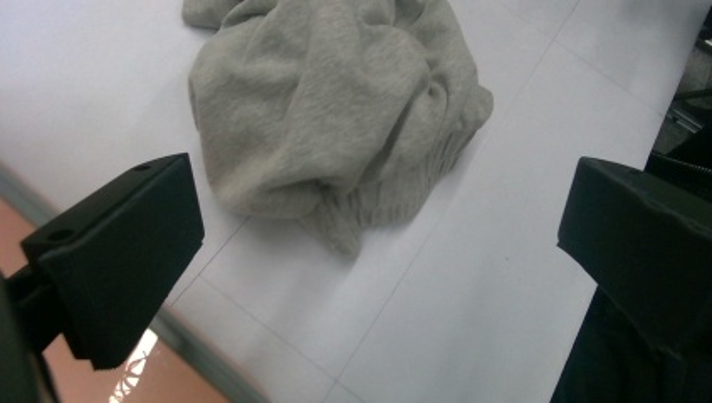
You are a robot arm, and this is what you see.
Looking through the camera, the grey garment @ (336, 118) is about 14.9 centimetres away.
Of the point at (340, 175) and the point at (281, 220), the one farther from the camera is the point at (281, 220).
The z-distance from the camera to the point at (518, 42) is 28.9 centimetres.
